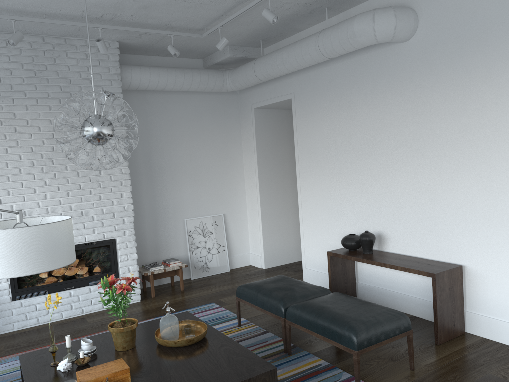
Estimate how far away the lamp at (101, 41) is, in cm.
456.5
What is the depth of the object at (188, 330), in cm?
327.5
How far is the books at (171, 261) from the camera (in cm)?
603.0
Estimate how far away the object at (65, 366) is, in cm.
286.9
